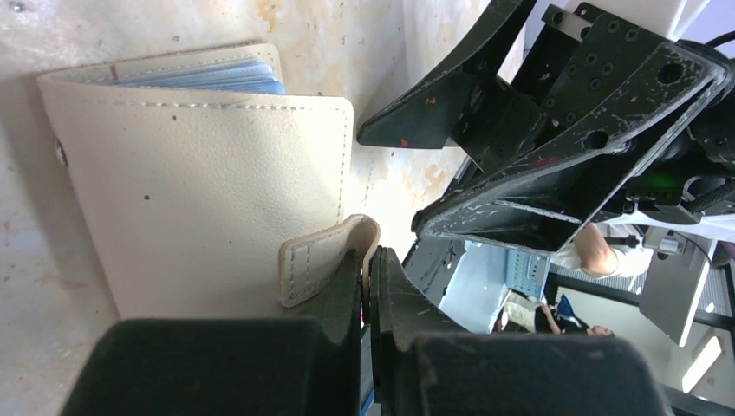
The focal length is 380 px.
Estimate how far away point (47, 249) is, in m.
0.092
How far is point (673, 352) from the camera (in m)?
4.148
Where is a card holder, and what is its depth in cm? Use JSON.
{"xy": [210, 169], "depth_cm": 9.1}
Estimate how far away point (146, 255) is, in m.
0.096
